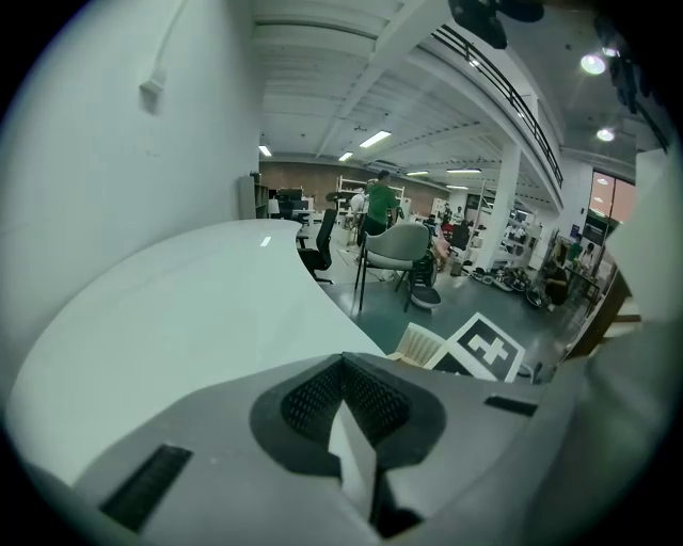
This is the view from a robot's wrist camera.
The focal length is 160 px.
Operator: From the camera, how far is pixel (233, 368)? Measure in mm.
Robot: 123mm
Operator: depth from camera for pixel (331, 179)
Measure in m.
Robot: 4.996m
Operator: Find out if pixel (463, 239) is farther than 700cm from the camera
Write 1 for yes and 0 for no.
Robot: 0
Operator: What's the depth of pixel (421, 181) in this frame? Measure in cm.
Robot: 471.0cm
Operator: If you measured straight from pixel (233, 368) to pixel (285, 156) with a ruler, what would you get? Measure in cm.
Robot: 630.5cm
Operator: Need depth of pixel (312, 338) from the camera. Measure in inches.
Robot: 6.7in
